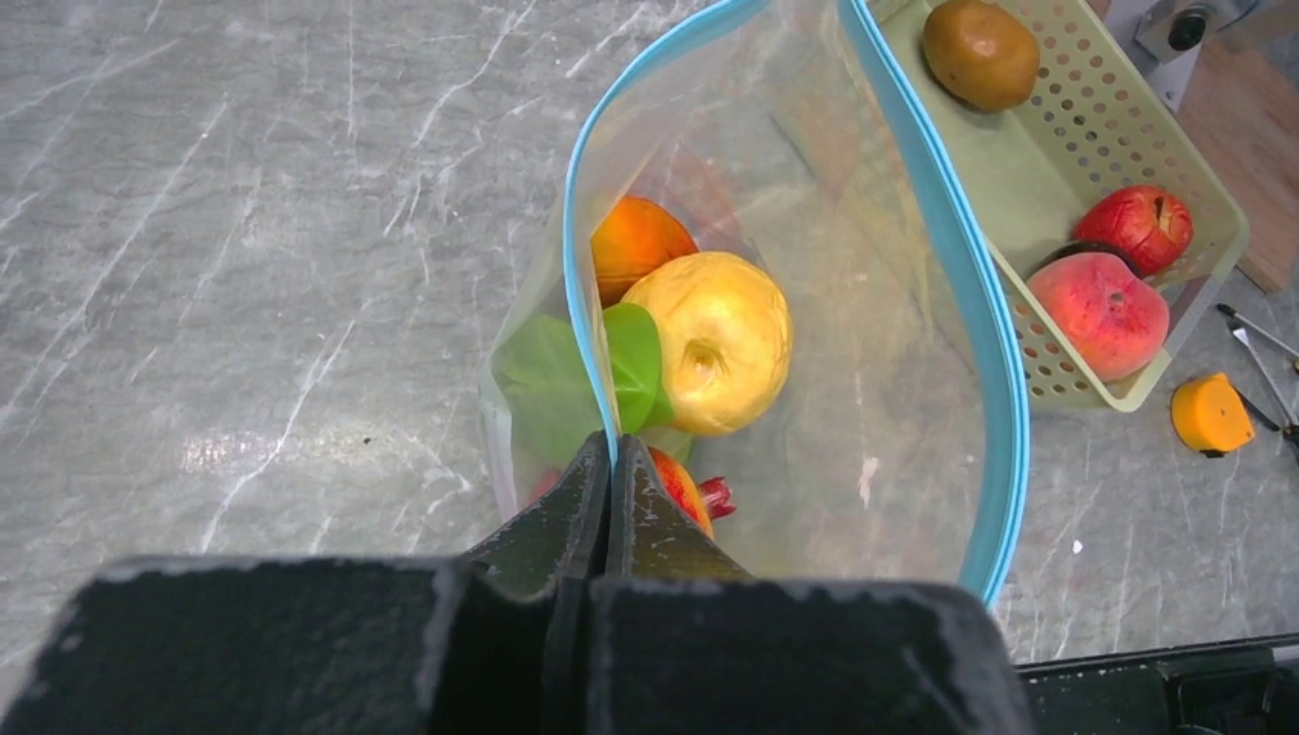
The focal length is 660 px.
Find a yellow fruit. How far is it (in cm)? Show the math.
Pixel: (714, 305)
Edges: (686, 256), (753, 419)
Apparent size = √((753 − 686)² + (419 − 256)²) = 176 px
Actual size ≈ 6.6 cm
Depth = focal length × actual size ÷ apparent size = 660 × 6.6 ÷ 176 = 24.8 cm
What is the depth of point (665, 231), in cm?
28.1
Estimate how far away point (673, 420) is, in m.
0.237
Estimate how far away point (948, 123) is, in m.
0.493
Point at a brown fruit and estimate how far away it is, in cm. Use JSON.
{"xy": [981, 46], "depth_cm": 44.9}
